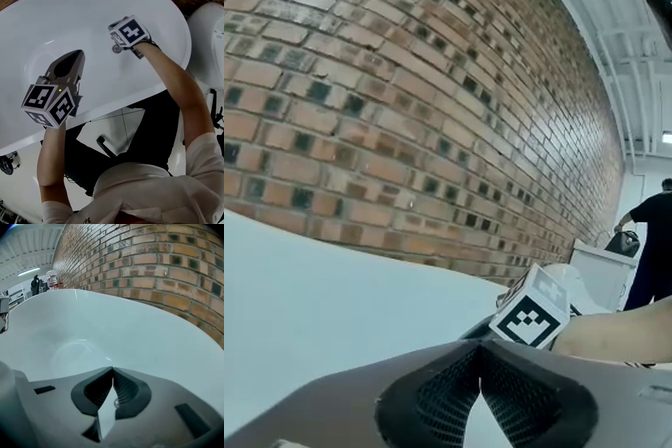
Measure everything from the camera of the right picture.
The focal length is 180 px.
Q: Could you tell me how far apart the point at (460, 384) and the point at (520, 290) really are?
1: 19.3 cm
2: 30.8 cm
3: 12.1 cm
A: 3
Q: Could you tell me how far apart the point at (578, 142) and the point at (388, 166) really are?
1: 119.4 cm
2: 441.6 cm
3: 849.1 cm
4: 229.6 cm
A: 1
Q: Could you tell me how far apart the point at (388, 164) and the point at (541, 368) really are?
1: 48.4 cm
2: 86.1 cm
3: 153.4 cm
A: 1
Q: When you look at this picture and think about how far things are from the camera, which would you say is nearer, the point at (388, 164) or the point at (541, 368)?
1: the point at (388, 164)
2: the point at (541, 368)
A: 2
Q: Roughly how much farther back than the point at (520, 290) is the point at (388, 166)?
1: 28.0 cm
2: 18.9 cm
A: 1
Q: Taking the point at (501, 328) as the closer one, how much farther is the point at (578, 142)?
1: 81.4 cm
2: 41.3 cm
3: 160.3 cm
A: 1
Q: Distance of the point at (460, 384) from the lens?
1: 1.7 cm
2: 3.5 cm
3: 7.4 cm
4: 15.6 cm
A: 3
